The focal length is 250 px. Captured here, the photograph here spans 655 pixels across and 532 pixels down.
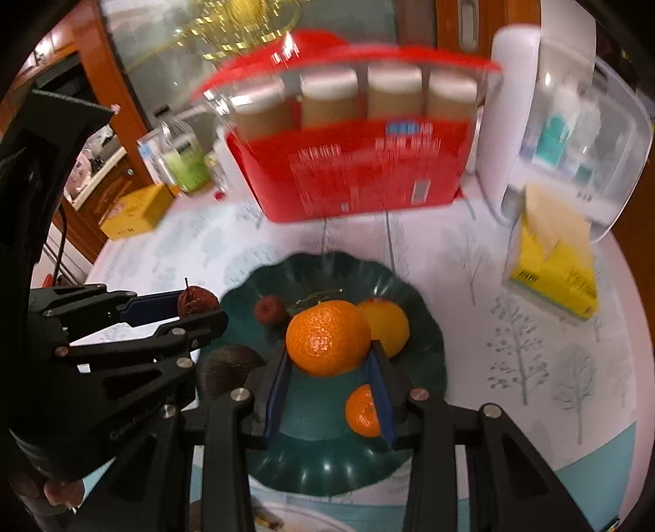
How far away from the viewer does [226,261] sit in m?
0.321

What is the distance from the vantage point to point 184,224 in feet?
1.268

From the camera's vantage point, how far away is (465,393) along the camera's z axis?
0.195 meters

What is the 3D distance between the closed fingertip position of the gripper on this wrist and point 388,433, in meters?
0.064

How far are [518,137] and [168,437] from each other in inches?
13.92

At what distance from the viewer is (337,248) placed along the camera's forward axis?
306mm

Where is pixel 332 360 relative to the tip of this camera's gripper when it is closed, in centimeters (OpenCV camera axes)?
(0.1, -0.3, -2.7)

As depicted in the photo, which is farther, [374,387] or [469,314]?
[469,314]

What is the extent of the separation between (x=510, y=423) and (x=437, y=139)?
0.260m

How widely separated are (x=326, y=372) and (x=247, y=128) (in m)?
0.223

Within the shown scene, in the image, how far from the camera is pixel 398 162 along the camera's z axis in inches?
9.66

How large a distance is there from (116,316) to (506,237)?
422 mm

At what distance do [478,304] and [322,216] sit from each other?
0.734ft

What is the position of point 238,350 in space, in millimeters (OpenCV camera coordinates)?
(-74, 58, 193)

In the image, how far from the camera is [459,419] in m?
0.066

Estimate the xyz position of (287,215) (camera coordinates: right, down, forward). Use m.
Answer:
(-0.054, -0.088, 0.321)

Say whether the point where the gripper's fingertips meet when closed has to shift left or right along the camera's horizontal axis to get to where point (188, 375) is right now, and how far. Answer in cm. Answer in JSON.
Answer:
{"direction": "left", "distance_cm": 5.5}

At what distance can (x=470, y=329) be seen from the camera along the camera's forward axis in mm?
227

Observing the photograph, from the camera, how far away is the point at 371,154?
23.5 cm

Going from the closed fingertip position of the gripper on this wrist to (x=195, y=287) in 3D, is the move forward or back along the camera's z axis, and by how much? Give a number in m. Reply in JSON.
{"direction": "forward", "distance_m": 0.022}

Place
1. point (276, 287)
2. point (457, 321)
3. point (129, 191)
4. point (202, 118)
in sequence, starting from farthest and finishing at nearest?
1. point (129, 191)
2. point (202, 118)
3. point (276, 287)
4. point (457, 321)

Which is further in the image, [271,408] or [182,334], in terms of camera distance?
[182,334]

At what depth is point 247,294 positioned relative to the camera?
262mm

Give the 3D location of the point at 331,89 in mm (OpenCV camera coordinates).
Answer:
(3, -173, 177)

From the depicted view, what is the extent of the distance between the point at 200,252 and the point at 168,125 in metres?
0.243

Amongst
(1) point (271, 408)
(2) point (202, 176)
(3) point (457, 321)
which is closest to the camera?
(1) point (271, 408)

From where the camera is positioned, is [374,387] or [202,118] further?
[202,118]
